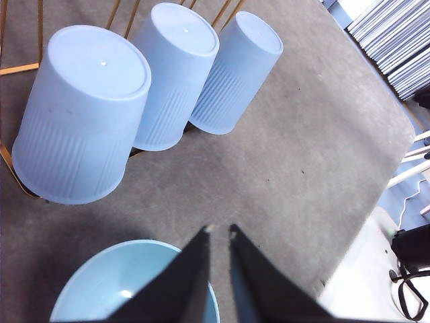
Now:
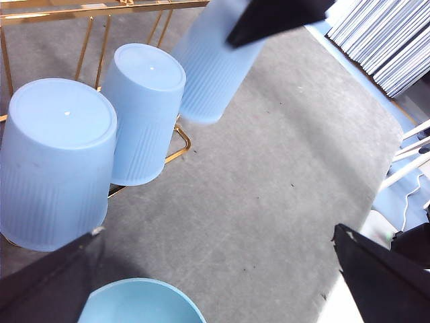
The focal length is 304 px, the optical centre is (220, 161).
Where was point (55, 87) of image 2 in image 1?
[92, 35]
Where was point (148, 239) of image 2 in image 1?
[160, 206]
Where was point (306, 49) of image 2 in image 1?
[329, 37]
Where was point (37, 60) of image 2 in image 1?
[62, 14]
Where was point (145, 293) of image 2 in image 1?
[156, 255]
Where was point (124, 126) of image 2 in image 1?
[152, 87]
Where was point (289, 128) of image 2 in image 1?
[305, 115]
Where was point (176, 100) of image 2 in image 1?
[207, 67]
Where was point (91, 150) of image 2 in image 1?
[124, 103]
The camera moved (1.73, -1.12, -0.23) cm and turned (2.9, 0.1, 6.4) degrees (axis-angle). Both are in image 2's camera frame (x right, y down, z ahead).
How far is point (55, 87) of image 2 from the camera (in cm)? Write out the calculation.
In image 1: (92, 35)
Lens distortion: small
Without the rotation = (92, 35) rotated by (-2.9, -0.1, -6.4) degrees = (82, 67)
Disparity in x = 82 − 55 = 27 px
Pixels from centre = 82 − 220 = -138 px
Depth = (focal length × move right − pixels from centre × move ahead) / disparity = (304 × 1.73 − (-138) × (-0.23)) / 27 = (525.92 − 31.74) / 27 = 494.18 / 27 = 18.3 cm
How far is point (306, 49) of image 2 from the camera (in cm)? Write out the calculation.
In image 1: (329, 37)
Lens distortion: small
Without the rotation = (329, 37) rotated by (-2.9, -0.1, -6.4) degrees = (313, 44)
Disparity in x = 313 − 306 = 7 px, too small to triangulate
Depth ≈ 80.4 cm
